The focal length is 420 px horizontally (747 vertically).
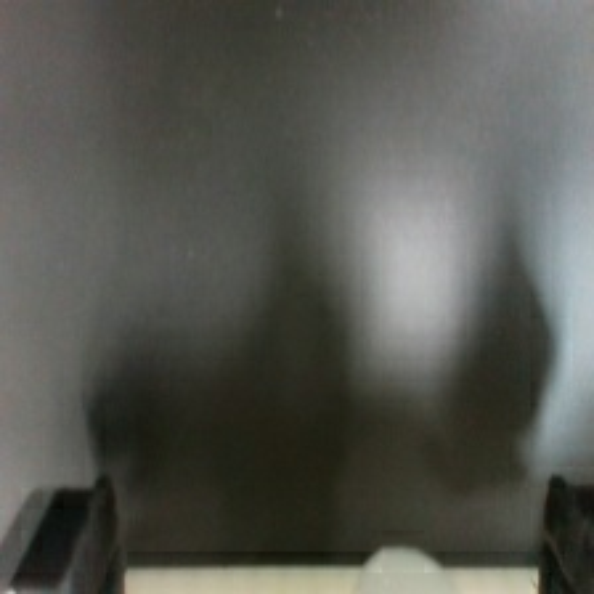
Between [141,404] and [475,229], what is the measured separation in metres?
0.067

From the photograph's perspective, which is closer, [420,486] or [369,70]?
[369,70]

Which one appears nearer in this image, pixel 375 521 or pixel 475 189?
pixel 475 189

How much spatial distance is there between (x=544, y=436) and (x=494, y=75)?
0.161 ft

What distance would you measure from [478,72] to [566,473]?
0.196 ft

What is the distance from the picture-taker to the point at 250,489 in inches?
3.59

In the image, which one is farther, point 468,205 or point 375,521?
point 375,521

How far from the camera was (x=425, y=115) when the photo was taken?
0.234 ft

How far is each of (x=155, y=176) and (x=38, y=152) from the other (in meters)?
0.018

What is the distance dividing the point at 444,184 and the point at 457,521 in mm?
48

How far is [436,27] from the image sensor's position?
6.7 cm

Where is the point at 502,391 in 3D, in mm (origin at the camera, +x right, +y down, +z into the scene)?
(42, 12, 88)

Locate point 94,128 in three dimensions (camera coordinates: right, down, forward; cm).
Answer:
(-3.4, -1.5, 6.8)

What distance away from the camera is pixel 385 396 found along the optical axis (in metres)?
0.087

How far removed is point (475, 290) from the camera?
0.081 metres

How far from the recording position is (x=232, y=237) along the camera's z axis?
0.075m

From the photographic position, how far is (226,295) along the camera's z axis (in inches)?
3.07

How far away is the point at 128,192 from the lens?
2.81 inches

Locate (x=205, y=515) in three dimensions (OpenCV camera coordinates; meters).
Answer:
(-0.021, 0.028, 0.092)

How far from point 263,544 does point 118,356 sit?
0.040m

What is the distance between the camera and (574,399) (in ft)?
0.296
